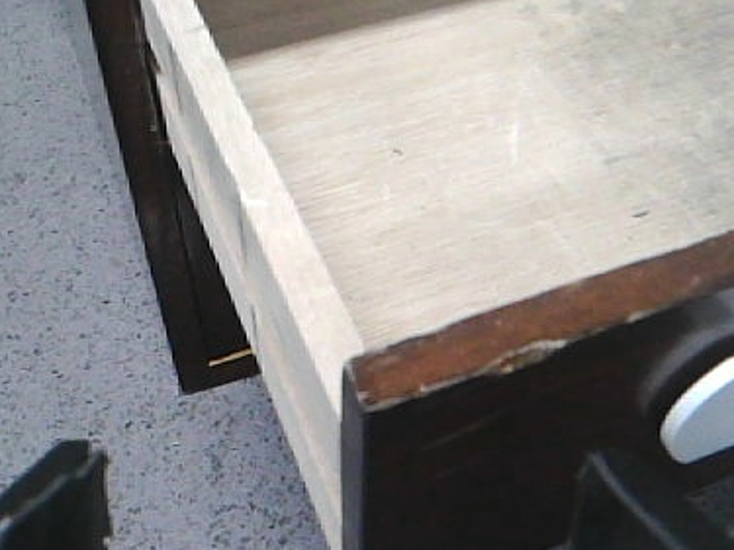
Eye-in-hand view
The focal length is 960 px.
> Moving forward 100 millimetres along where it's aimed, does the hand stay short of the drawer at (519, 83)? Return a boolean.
True
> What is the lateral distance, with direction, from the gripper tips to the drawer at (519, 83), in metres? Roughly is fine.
Right by 0.06 metres
